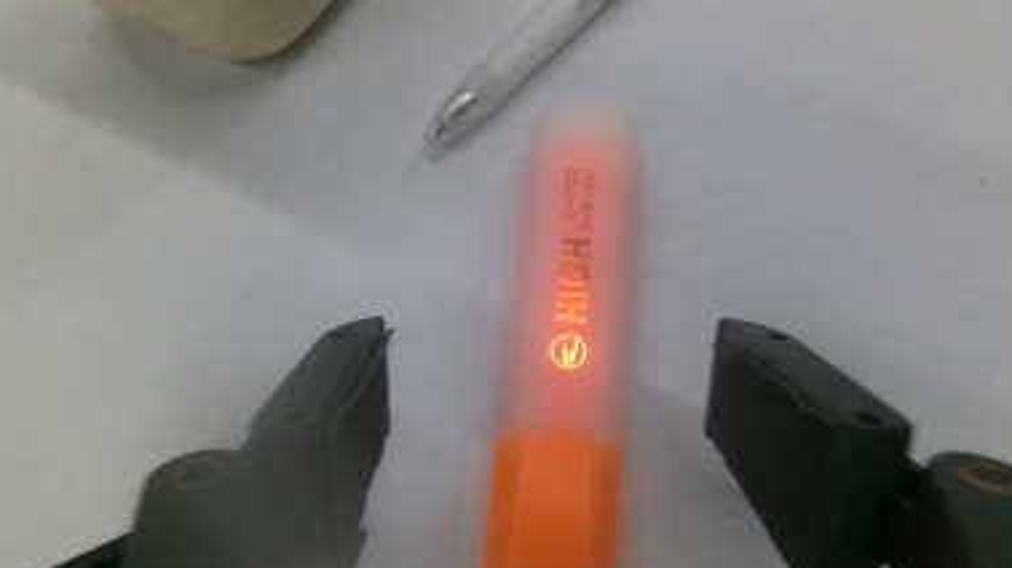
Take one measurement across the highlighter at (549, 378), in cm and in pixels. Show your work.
Physical size ≈ 2.4 cm
Edges: (507, 376), (625, 382)
Size in pixels = √((625 - 507)² + (382 - 376)²) = 118 px
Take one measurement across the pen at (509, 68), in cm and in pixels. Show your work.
Physical size ≈ 1.2 cm
Edges: (493, 51), (524, 84)
Size in pixels = √((524 - 493)² + (84 - 51)²) = 45 px
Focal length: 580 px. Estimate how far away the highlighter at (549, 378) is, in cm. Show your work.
Depth = focal length × physical size / size in pixels = 580 × 2.4 / 118 = 11.8 cm
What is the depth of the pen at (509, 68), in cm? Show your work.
Depth = focal length × physical size / size in pixels = 580 × 1.2 / 45 = 15.5 cm
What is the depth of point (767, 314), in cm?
13.0
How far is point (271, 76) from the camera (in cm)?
16.5
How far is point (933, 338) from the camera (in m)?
0.12
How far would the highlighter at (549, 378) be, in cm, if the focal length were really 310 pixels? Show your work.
Depth = focal length × physical size / size in pixels = 310 × 2.4 / 118 = 6.3 cm
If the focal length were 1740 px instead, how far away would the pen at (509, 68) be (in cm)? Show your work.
Depth = focal length × physical size / size in pixels = 1740 × 1.2 / 45 = 46.4 cm
